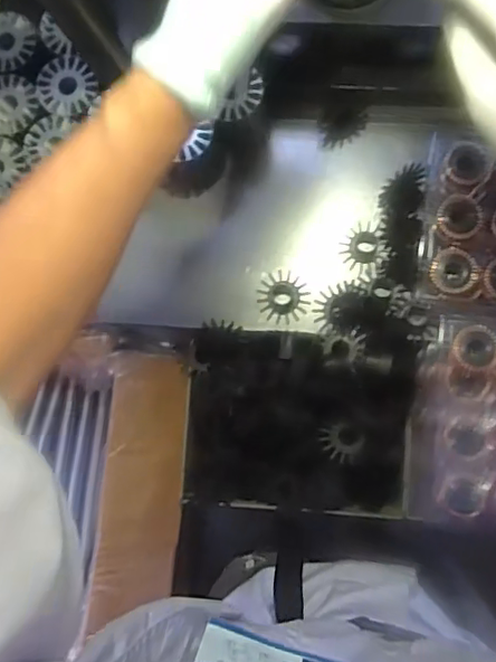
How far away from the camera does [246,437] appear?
0.577 metres

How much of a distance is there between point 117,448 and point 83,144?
34.9 cm

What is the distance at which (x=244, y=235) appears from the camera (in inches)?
23.15

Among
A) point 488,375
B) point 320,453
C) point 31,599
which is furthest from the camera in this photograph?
point 320,453

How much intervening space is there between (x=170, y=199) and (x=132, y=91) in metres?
0.305

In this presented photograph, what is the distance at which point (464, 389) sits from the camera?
1.709ft

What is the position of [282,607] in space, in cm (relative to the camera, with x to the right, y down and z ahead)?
(2.7, 21.7, 50.1)

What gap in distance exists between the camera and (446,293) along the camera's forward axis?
52.2 cm

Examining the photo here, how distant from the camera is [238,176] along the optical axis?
0.587 meters

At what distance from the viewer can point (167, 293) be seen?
0.593 meters

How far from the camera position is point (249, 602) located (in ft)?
1.831

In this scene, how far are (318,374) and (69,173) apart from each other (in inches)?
12.07

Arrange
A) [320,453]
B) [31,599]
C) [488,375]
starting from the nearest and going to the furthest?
[31,599] < [488,375] < [320,453]

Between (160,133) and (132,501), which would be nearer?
(160,133)

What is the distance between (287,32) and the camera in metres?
0.556

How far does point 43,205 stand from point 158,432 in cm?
34.6

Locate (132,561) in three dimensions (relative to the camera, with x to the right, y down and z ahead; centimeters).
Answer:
(-10.5, 21.1, 59.2)

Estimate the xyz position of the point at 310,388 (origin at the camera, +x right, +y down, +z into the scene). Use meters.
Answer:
(0.055, 0.050, 0.552)

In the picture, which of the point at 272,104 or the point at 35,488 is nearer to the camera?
the point at 35,488

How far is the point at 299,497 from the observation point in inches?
23.11

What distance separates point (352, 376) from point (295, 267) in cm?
11.9

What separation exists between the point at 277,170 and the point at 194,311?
0.516 feet
